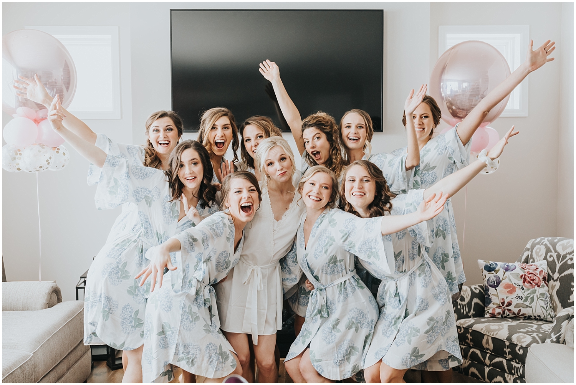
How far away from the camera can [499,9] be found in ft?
11.1

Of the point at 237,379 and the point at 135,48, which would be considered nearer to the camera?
the point at 237,379

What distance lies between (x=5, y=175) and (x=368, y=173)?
301 centimetres

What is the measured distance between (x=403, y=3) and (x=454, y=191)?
2013 mm

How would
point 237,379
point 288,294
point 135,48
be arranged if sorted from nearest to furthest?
point 237,379 → point 288,294 → point 135,48

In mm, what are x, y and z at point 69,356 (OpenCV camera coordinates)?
(-1158, 870, 2156)

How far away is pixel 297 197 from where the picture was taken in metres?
2.01

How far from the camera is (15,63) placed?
7.64ft

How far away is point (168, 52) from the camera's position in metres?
3.10

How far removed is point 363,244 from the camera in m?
1.74

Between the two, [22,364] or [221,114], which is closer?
[22,364]

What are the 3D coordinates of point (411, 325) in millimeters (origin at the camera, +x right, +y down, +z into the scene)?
(536, 579, 1766)

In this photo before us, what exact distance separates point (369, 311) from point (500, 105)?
1.68 m

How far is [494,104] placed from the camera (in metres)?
1.97

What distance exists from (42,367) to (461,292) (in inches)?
88.6

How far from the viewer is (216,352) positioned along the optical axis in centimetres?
169

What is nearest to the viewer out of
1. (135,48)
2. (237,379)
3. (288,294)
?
(237,379)

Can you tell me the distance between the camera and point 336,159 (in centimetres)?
226

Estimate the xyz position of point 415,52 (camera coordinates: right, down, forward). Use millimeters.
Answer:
(978, -1074, 3113)

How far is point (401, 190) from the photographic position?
2.12 m

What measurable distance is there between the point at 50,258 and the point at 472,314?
3.22 metres

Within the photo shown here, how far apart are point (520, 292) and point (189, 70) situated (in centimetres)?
268
